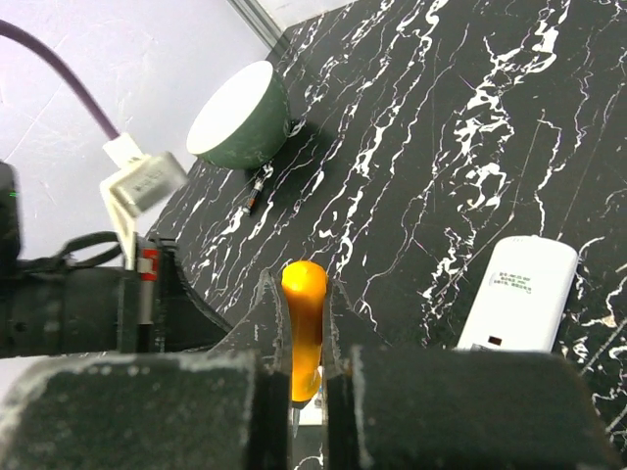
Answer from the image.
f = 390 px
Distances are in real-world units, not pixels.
pixel (x=20, y=340) distance from pixel (x=465, y=185)	31.1cm
pixel (x=492, y=364) ↔ pixel (x=355, y=290) distance	27.7cm
depth order pixel (x=20, y=340) vs pixel (x=174, y=343) - farther	Pixel (x=174, y=343)
camera depth of pixel (x=355, y=290)	31.0cm
pixel (x=492, y=364) distance to camera	3.5cm
farther object (pixel (x=490, y=308) | pixel (x=19, y=60))	Pixel (x=19, y=60)
